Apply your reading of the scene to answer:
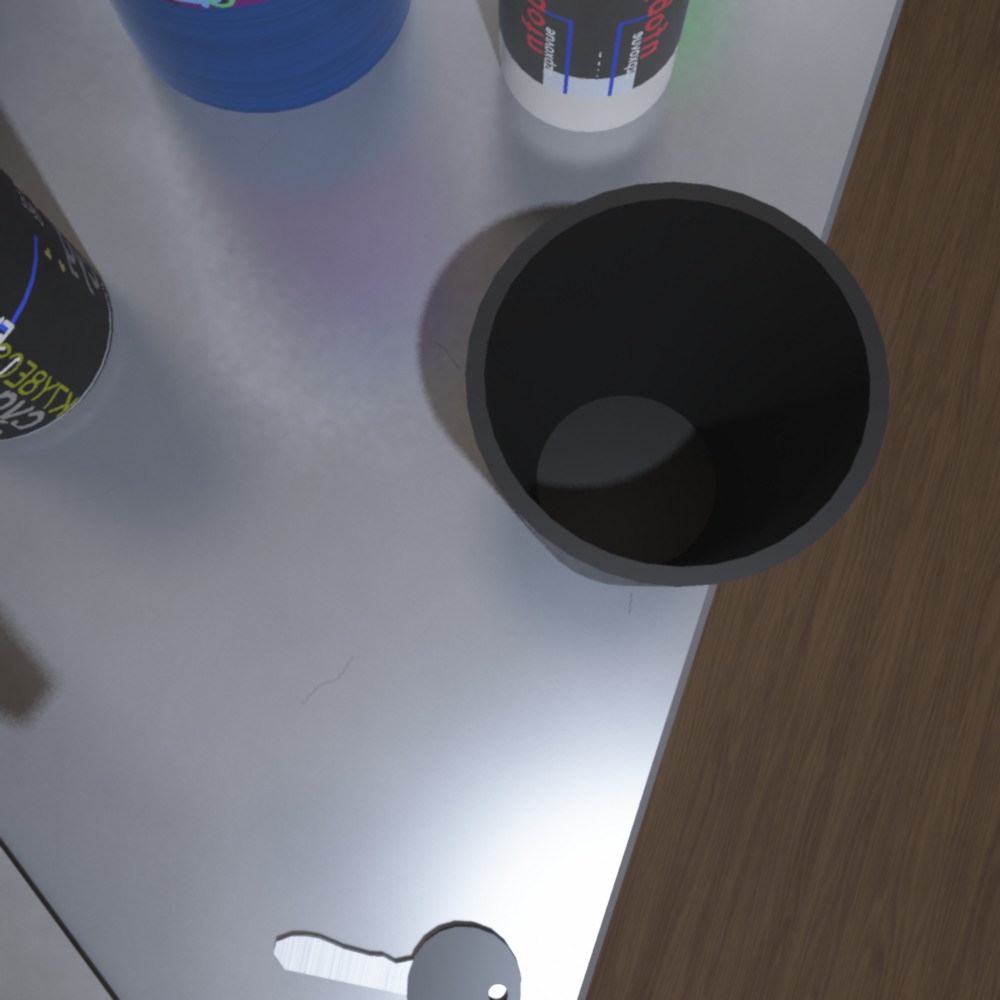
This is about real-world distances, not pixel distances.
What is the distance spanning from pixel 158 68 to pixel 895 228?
0.891m

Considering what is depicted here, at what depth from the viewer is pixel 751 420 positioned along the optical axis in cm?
21.5

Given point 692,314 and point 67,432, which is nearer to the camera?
point 692,314

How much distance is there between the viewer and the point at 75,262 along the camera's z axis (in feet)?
0.761

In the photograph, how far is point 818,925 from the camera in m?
0.881

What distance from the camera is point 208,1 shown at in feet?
0.731

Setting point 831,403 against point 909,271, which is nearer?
point 831,403

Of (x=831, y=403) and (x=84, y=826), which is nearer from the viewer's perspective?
(x=831, y=403)

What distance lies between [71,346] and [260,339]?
0.043m

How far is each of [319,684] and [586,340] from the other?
9.6 cm

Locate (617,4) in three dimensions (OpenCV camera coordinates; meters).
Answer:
(0.024, -0.101, 0.216)

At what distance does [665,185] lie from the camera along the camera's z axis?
6.81 inches

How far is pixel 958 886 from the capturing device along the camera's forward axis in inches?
34.87

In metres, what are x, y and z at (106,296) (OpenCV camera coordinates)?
(-0.093, -0.048, 0.250)

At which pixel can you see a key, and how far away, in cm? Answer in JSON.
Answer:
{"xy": [421, 977], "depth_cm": 22.0}

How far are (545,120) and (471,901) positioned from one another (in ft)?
0.604

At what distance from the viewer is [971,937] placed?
877 millimetres

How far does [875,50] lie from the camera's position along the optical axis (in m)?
0.266
